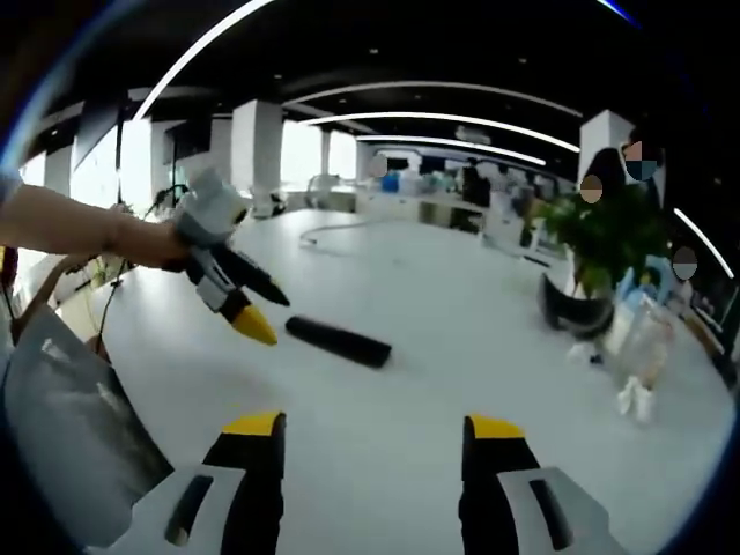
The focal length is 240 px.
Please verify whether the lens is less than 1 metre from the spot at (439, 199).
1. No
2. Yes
1
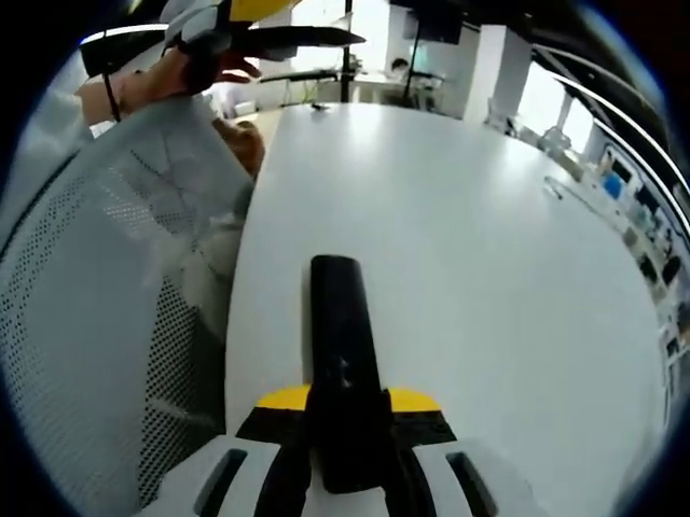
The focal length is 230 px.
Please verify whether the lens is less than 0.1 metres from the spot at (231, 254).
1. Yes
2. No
2
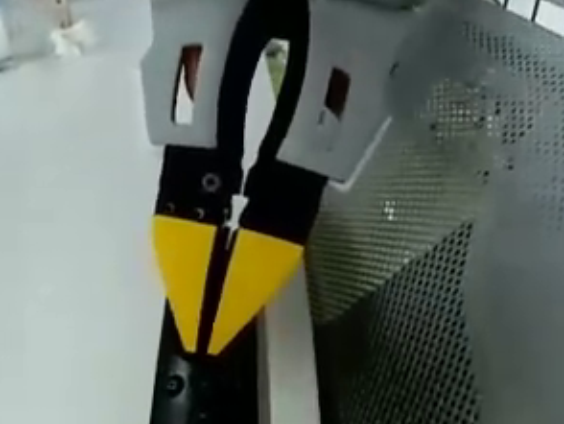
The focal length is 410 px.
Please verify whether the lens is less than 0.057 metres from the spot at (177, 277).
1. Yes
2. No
2
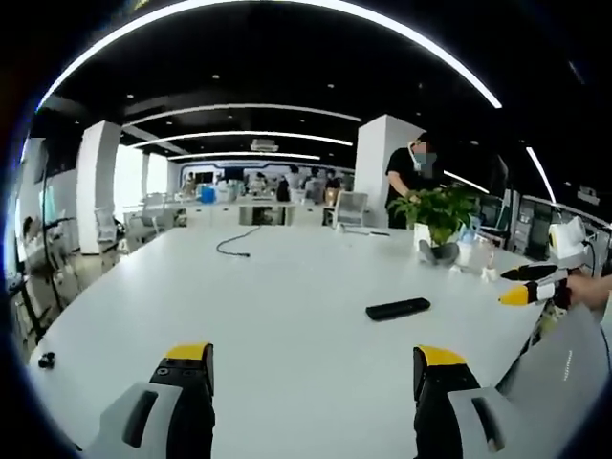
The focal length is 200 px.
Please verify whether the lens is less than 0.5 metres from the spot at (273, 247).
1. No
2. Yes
1
